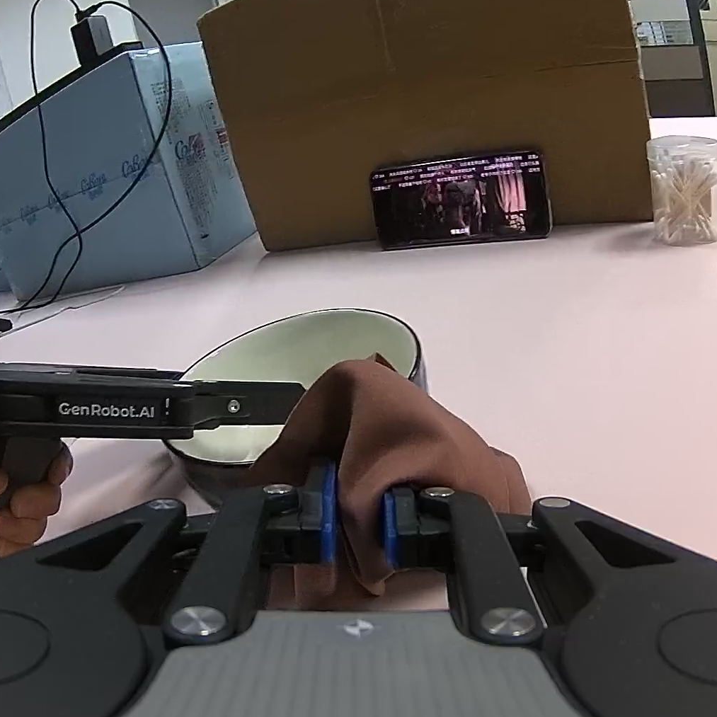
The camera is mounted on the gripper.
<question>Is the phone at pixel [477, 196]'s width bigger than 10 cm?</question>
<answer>No.</answer>
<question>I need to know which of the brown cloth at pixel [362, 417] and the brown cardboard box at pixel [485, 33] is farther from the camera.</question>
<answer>brown cardboard box</answer>
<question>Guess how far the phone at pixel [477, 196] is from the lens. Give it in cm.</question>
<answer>45.2</answer>
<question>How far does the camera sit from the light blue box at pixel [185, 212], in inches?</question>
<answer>23.2</answer>
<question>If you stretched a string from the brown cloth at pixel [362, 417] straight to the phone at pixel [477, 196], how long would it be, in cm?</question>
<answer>38.0</answer>
